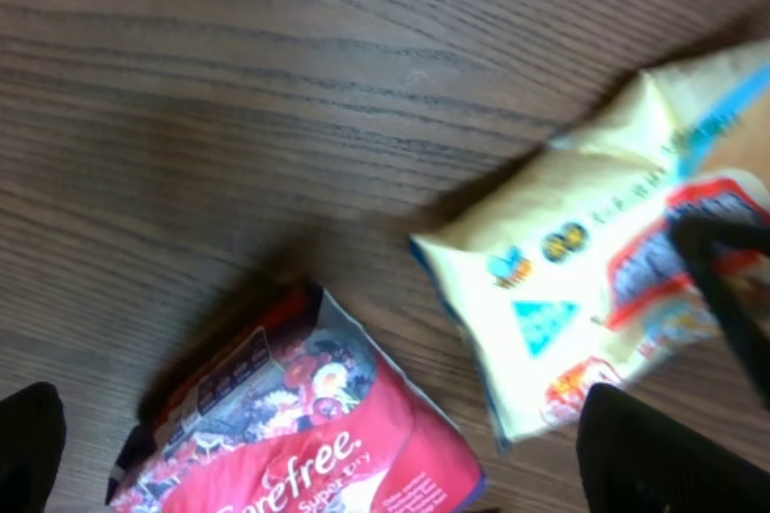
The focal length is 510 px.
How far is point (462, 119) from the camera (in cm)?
23.2
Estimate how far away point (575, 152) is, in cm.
23.2
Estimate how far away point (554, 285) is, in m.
0.221
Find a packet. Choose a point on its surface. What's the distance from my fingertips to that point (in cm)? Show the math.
Where the fingertips would meet: at (306, 412), depth ≈ 9.5 cm
Packet: at (576, 304), depth ≈ 22.4 cm
Ahead = object depth − fingertip depth = 22.4 − 9.5 = 12.9 cm
Right of the fingertips ≈ 11.8 cm
Down from the fingertips ≈ -0.2 cm
Distance = √(ahead² + right² + down²) = √(12.9² + 11.8² + (-0.2)²) = 17.5 cm
